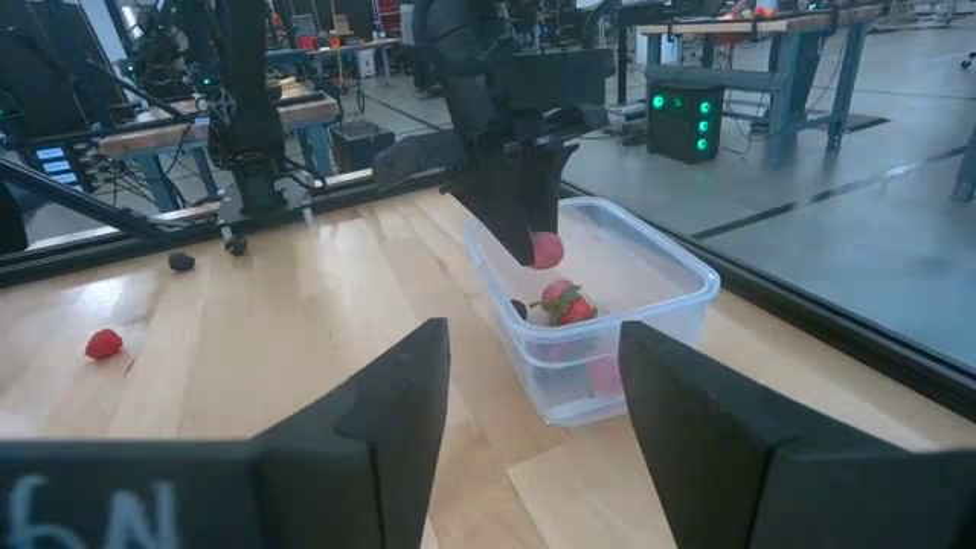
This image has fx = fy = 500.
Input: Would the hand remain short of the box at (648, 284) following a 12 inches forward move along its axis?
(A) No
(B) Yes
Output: (A)
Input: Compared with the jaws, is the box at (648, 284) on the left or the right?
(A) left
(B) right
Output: (B)
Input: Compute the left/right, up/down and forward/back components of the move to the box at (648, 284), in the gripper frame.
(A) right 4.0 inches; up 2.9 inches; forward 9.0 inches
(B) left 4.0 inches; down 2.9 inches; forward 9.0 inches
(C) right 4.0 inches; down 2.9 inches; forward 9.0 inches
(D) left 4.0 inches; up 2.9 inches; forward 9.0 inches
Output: (C)
